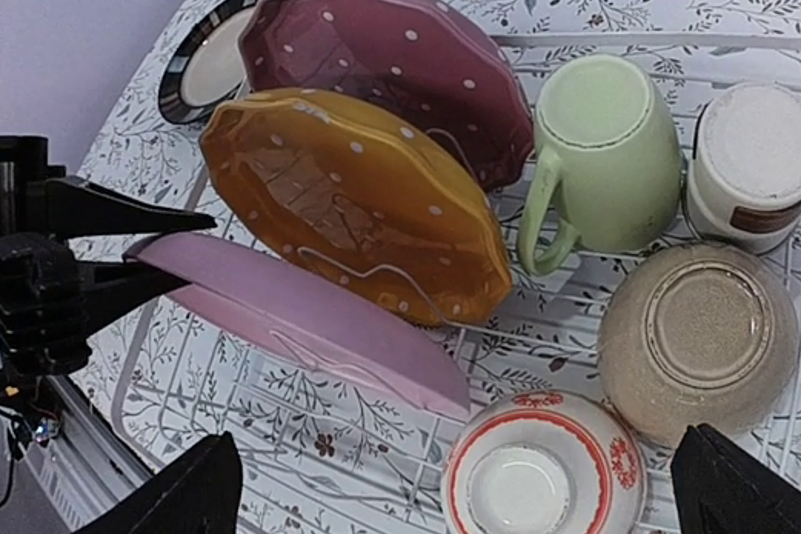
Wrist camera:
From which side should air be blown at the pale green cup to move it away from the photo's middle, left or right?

Left.

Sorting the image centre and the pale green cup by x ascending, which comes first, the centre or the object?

The centre.

